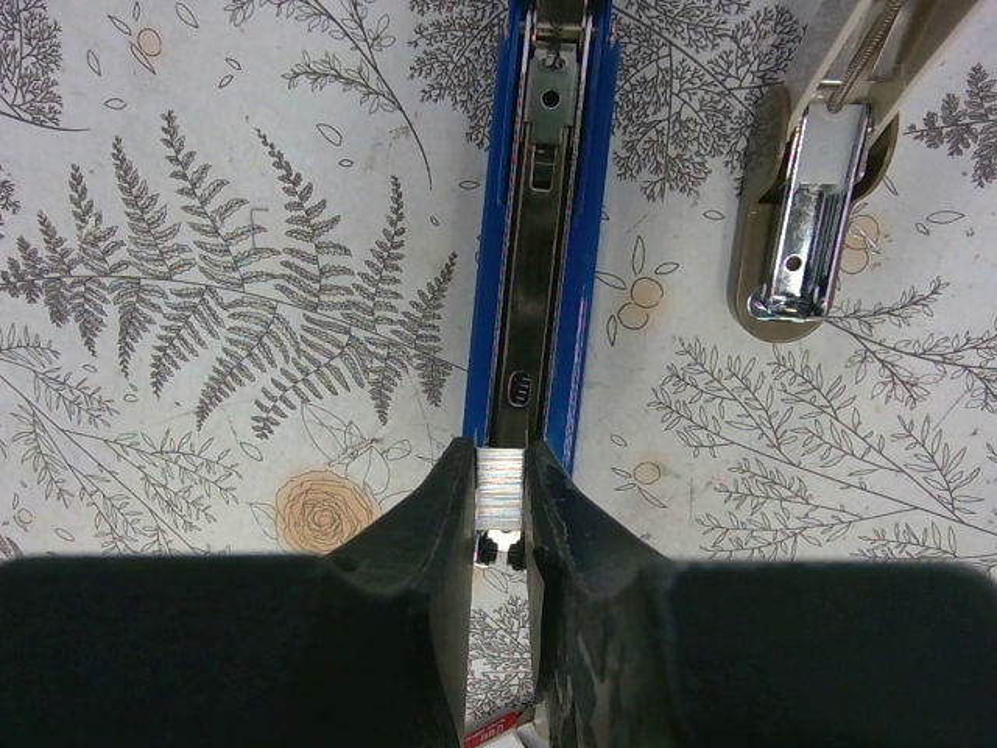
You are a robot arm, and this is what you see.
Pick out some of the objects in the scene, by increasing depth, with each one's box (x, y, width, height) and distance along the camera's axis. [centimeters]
1. blue stapler: [463, 0, 155, 549], 14.0 cm
2. beige stapler: [731, 0, 252, 343], 14.4 cm

